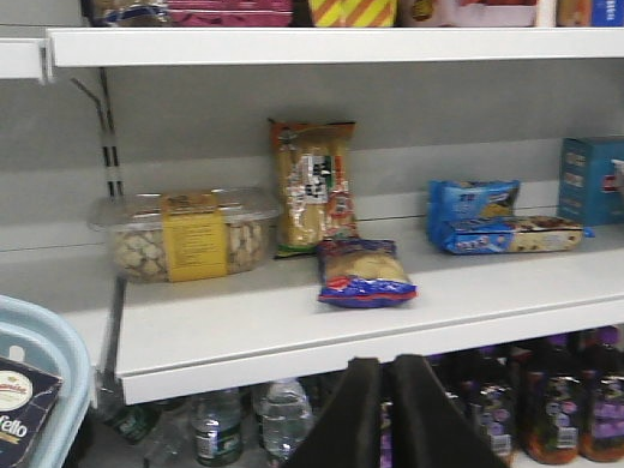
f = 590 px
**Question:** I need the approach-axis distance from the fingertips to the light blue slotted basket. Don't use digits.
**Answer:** Seven inches.

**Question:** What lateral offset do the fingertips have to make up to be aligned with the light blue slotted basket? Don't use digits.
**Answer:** Left by seven inches.

